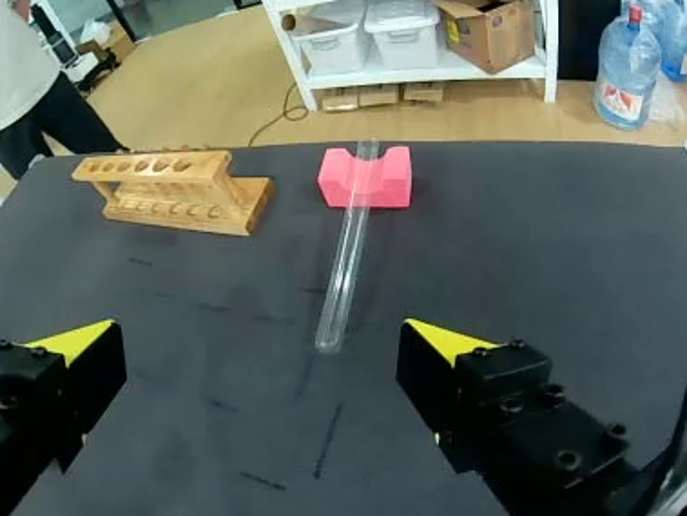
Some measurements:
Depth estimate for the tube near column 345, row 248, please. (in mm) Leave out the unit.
329
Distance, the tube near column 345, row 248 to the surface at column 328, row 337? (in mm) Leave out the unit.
78
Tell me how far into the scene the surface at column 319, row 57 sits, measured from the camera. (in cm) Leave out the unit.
149.2
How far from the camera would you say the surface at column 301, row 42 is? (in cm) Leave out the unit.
143.3
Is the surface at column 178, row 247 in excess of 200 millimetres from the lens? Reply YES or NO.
YES
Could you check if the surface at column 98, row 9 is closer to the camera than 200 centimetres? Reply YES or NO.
NO
